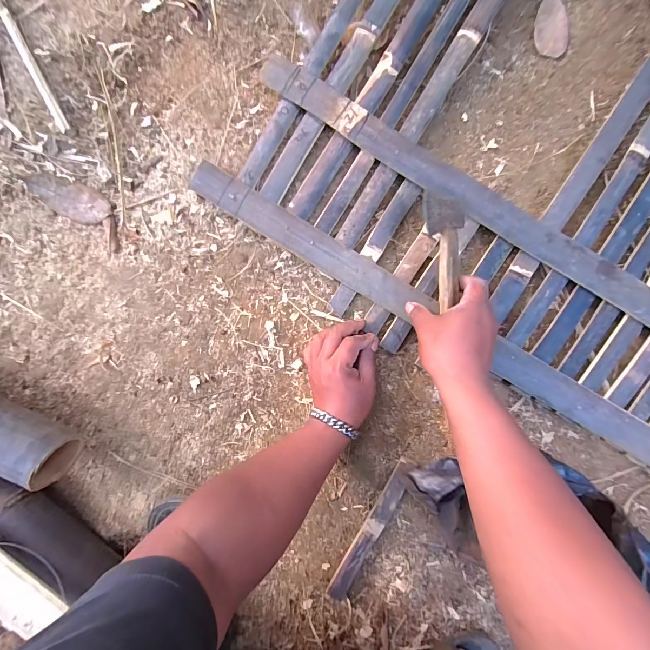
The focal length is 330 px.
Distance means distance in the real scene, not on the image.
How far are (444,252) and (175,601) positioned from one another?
0.376 metres

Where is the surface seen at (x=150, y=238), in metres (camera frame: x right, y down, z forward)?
(-0.244, -0.120, 0.463)

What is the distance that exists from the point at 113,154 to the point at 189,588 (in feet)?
1.725

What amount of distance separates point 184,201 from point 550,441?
0.608 metres

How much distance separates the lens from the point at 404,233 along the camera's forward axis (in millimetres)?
459

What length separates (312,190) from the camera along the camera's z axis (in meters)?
0.453

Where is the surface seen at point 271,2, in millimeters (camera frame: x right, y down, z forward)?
(-75, -456, 468)

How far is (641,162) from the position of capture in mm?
423

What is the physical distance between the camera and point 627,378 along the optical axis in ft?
1.424

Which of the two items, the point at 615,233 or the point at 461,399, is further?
the point at 615,233

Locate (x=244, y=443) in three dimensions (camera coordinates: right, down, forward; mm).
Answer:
(-114, 166, 465)

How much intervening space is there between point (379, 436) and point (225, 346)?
25.0 centimetres

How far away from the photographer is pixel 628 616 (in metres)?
0.202

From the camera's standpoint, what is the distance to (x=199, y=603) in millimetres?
210

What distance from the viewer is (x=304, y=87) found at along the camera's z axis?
43.6 centimetres

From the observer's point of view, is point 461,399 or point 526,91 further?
point 526,91

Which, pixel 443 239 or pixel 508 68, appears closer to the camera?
pixel 443 239

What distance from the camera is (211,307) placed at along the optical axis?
461 mm

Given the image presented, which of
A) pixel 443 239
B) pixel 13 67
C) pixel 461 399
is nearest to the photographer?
pixel 461 399

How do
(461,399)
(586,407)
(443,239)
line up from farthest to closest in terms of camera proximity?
(586,407) → (443,239) → (461,399)

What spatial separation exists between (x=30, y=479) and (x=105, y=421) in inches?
4.35

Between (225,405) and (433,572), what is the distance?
37.0cm

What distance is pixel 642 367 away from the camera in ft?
1.407
